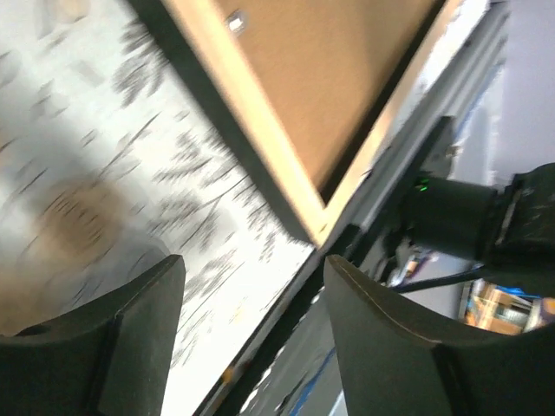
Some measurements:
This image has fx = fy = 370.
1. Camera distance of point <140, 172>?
Its depth is about 12.8 centimeters.
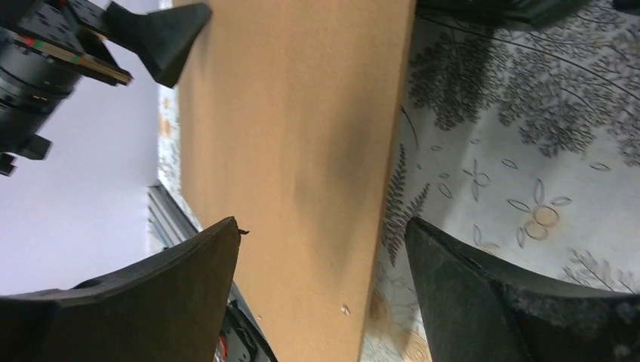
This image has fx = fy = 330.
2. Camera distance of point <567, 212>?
Its depth is about 13.7 centimeters.
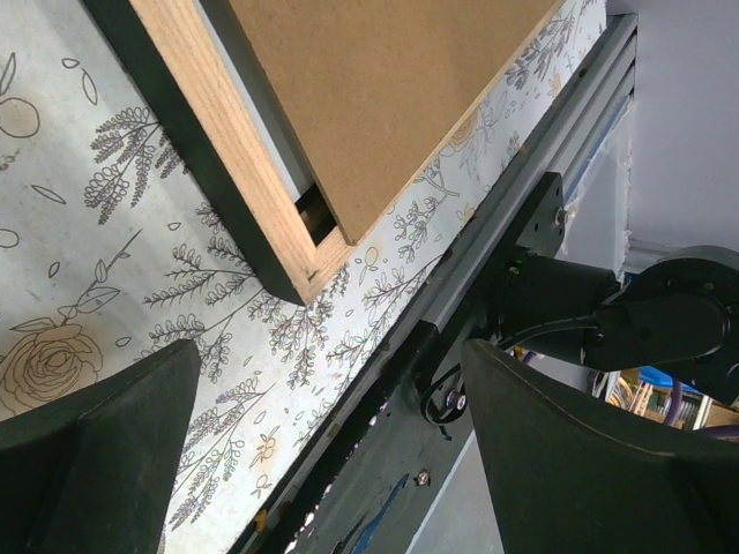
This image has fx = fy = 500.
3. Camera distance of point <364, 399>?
Its depth is about 25.9 centimeters.
